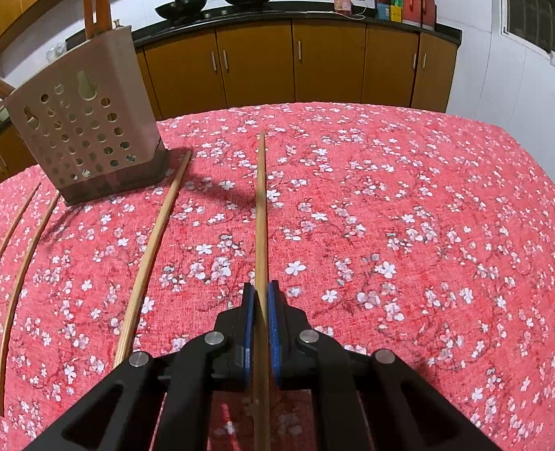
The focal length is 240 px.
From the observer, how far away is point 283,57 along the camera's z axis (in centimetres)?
104.1

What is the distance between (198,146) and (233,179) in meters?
0.07

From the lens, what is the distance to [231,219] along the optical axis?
16.7cm

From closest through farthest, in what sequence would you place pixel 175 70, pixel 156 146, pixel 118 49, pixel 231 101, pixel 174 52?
pixel 118 49 → pixel 156 146 → pixel 174 52 → pixel 175 70 → pixel 231 101

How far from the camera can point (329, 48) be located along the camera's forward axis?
1.02 meters

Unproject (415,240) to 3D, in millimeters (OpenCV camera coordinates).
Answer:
(95, 10, 148)

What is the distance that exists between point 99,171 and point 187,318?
0.16 meters

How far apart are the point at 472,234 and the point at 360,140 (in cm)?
14.5

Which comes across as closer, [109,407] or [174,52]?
[109,407]

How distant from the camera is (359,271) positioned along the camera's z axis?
135mm

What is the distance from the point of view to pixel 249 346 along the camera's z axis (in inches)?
2.99

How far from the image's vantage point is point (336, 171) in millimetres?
198

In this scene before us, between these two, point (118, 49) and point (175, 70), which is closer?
point (118, 49)

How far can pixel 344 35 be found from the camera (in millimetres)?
965

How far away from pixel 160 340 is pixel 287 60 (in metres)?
1.32

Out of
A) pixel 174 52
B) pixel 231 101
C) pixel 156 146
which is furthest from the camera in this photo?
pixel 231 101

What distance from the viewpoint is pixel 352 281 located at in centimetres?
13.2

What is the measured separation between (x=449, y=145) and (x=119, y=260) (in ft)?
1.19

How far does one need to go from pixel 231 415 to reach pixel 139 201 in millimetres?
177

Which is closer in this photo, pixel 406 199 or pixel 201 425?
pixel 201 425

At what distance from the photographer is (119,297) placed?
0.13 metres

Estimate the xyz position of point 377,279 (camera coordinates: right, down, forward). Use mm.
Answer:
(58, 31, 131)

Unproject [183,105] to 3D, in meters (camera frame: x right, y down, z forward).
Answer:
(-0.503, -0.658, 1.146)
